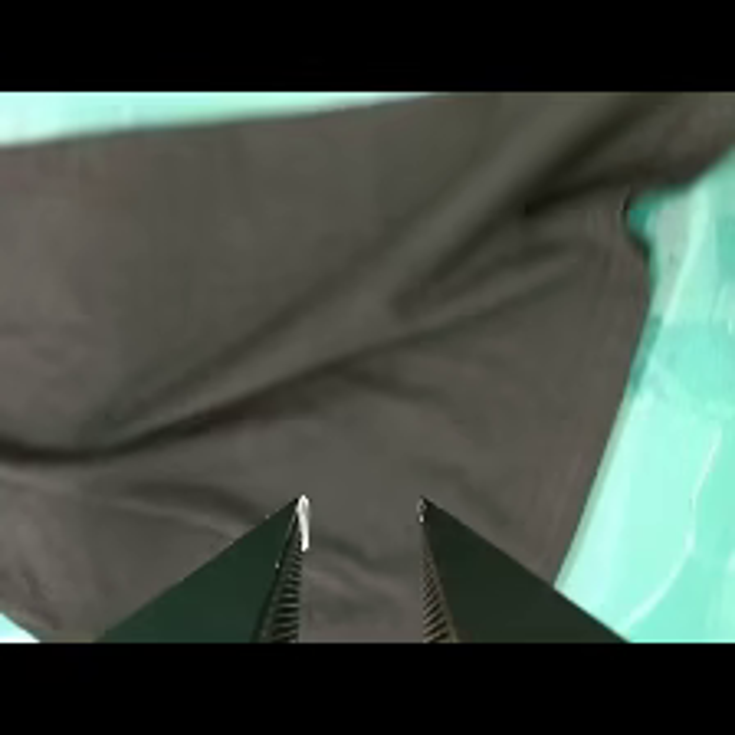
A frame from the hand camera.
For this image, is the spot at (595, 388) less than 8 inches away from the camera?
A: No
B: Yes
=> A: No
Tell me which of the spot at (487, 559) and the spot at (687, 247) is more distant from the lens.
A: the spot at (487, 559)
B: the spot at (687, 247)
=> B: the spot at (687, 247)
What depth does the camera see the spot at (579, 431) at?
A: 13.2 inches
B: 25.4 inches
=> A: 13.2 inches
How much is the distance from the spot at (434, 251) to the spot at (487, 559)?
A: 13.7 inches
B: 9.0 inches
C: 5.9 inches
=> B: 9.0 inches
